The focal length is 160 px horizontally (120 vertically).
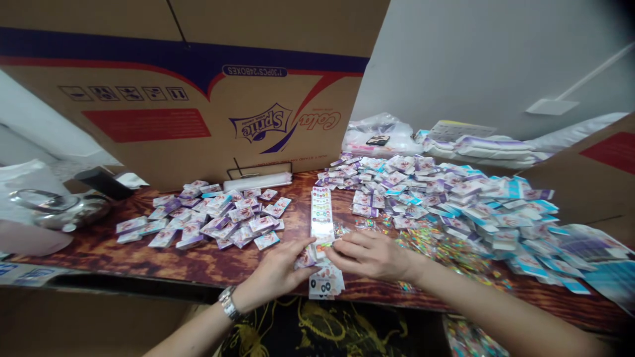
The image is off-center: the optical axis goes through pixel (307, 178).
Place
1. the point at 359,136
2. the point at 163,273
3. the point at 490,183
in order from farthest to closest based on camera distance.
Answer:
the point at 359,136
the point at 490,183
the point at 163,273

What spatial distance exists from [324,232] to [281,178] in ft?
0.99

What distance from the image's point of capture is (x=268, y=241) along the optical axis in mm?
419

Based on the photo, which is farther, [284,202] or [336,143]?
[336,143]

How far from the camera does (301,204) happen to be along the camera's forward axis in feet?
1.80

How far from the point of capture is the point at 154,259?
0.40 metres

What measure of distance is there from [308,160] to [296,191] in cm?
17.6

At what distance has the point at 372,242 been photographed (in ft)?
0.72

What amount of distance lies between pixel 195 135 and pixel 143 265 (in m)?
0.45

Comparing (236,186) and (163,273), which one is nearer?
(163,273)

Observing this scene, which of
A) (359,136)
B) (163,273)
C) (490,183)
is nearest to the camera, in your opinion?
(163,273)

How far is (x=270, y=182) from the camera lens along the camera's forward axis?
23.14 inches

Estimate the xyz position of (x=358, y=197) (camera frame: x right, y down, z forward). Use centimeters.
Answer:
(18.8, 9.1, 57.2)

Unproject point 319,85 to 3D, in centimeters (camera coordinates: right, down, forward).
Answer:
(3.3, -33.0, 41.2)

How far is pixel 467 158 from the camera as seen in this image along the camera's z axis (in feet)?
2.05

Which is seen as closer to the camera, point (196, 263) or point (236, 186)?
point (196, 263)

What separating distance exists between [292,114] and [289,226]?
1.467 ft

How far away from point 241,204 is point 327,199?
0.866 feet

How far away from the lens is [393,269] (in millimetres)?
206

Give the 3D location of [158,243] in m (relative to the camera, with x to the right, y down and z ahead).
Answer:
(-0.394, 0.225, 0.412)

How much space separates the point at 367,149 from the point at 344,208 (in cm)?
35.9

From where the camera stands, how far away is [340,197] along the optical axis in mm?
594

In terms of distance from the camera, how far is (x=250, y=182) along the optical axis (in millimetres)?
576
